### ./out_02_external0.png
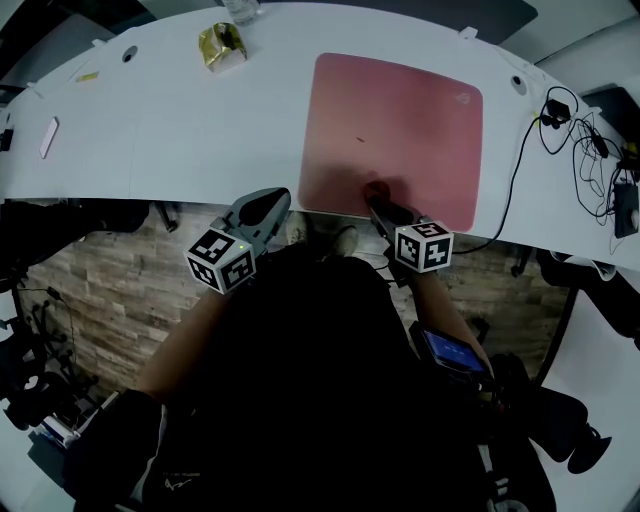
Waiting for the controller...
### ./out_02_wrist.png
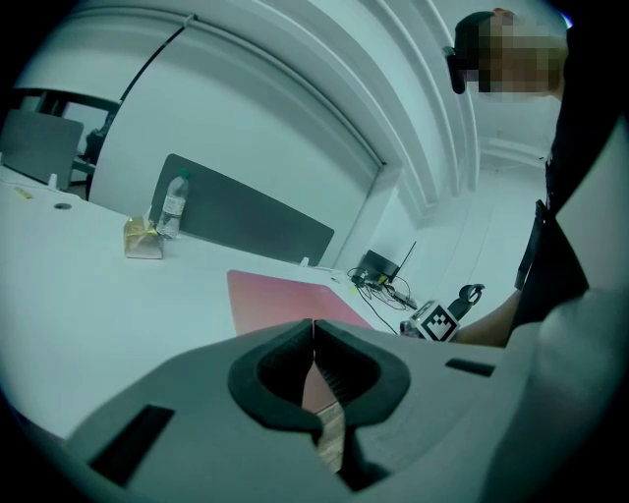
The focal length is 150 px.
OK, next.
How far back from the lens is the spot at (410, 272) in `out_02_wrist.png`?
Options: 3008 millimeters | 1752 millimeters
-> 1752 millimeters
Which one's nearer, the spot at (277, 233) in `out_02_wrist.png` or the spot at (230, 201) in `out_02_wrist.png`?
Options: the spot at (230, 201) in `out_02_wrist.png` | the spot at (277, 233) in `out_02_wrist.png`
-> the spot at (230, 201) in `out_02_wrist.png`
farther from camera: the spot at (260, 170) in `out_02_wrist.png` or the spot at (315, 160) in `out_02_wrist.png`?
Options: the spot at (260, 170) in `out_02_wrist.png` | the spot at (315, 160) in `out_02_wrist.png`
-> the spot at (315, 160) in `out_02_wrist.png`
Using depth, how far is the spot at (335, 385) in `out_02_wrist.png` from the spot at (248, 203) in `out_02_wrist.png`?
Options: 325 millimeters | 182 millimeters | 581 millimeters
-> 581 millimeters
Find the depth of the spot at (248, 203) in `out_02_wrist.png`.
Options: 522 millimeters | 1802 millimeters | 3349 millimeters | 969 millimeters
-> 522 millimeters
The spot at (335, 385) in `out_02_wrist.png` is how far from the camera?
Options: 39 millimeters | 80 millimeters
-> 80 millimeters
